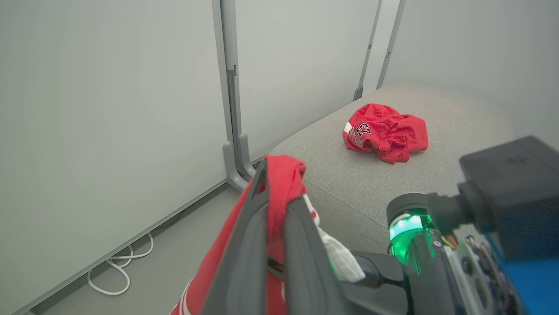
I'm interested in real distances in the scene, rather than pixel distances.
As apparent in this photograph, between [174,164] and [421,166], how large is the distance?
665mm

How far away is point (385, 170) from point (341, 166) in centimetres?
9.4

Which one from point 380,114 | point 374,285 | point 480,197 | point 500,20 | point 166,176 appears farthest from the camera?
point 500,20

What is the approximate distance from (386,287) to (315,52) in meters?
1.021

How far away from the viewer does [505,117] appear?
765 millimetres

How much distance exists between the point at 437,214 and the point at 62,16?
589 millimetres

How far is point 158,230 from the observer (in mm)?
742

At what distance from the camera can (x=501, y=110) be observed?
0.808 metres

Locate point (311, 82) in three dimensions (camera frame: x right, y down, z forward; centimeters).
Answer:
(15.7, -33.6, 105.7)

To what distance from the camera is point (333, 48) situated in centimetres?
107.9

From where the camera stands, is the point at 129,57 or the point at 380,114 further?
the point at 380,114

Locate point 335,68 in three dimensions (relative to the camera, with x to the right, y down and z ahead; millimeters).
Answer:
(304, -451, 1173)

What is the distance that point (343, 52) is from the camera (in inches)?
46.17

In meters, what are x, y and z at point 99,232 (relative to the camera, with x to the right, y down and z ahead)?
(-0.479, 0.216, 0.548)

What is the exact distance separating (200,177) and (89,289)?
17.23 inches

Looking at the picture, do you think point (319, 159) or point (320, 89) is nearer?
point (319, 159)

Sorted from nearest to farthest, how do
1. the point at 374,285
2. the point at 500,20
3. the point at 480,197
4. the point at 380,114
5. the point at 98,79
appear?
the point at 480,197 → the point at 374,285 → the point at 98,79 → the point at 380,114 → the point at 500,20

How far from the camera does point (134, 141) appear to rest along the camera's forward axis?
0.537 meters

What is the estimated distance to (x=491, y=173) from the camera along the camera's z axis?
2.80 inches

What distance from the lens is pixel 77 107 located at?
1.380 feet

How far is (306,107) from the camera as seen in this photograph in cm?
112.1

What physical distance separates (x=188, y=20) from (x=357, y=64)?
1.131 m

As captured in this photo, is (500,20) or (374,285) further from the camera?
(500,20)
